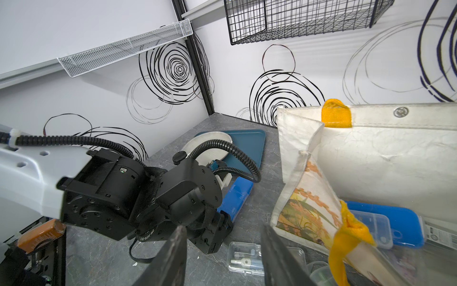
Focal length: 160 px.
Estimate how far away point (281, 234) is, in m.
0.325
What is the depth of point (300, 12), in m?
0.391
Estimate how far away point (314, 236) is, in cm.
24.9
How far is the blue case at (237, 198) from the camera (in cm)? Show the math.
Real span ~ 4.6 cm
Edge pixels: (227, 193), (244, 202)
Span in pixels = sqrt((244 - 227)**2 + (202 - 193)**2) = 19 px
Depth = focal length * real span / span in pixels = 160 * 4.6 / 19 = 38.7 cm
